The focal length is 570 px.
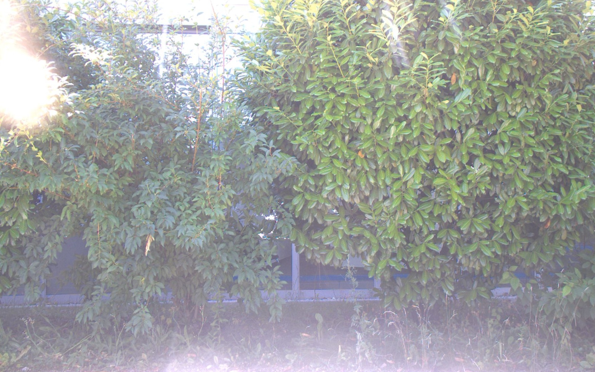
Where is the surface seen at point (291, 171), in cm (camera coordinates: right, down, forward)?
(-4, -10, 425)

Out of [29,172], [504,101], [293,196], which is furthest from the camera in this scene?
[293,196]

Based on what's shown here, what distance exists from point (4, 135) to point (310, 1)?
2220 millimetres

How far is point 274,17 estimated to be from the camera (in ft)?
14.7

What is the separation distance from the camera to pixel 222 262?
13.0 ft

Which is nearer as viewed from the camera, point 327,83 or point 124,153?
point 124,153

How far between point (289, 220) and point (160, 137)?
4.38 feet

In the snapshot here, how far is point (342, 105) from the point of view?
4.11m

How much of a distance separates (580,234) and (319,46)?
269 centimetres

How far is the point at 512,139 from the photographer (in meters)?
4.21

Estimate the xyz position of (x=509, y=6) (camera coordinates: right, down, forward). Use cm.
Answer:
(157, -127, 417)

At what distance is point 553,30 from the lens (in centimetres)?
404

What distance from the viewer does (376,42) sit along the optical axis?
4.18m

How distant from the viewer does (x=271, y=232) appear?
15.6 feet

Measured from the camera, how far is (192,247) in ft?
12.4

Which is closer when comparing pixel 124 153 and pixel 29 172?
pixel 29 172

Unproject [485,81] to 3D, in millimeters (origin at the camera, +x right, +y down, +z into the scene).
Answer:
(1355, -719, 4060)

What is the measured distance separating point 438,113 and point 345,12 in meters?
1.08

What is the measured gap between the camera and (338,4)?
14.1ft

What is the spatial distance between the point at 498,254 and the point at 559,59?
146 centimetres

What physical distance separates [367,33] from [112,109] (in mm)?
2001

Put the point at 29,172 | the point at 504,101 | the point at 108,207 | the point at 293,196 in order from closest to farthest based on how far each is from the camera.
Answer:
the point at 29,172, the point at 108,207, the point at 504,101, the point at 293,196

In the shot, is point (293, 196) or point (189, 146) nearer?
point (189, 146)
